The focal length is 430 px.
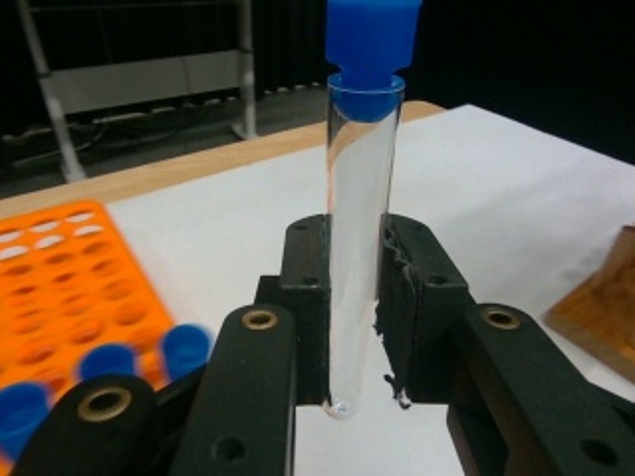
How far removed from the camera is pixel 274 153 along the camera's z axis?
1.801 feet

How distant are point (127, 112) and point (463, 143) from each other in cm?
190.9

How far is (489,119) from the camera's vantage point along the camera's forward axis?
25.05 inches

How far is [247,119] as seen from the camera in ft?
6.280

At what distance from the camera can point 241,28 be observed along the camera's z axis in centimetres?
169.6

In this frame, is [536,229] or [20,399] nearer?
[20,399]

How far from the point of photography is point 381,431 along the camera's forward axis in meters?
0.236

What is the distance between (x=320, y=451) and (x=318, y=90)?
8.544 feet

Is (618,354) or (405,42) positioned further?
(618,354)

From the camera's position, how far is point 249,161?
1.734 ft

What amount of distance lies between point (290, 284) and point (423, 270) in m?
0.024

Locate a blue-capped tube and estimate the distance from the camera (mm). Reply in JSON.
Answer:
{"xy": [360, 238], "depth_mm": 80}

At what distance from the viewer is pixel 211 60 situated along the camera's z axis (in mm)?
1737

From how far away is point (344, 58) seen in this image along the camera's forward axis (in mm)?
66

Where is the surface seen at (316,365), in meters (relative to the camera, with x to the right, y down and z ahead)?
(0.000, 0.025, 0.084)

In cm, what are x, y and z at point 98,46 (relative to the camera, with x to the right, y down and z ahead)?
(-87.3, -76.3, 169.7)

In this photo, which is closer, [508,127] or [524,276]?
[524,276]

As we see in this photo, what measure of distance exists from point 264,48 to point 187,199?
2129mm
